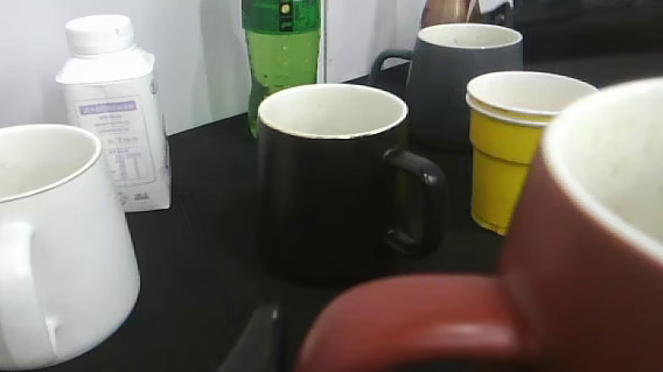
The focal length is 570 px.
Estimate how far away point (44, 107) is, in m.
0.423
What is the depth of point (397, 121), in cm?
28.6
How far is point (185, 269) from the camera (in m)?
0.318
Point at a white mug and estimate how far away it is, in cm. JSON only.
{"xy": [26, 241], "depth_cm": 21.9}
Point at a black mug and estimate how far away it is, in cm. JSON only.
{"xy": [334, 160], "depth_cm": 27.9}
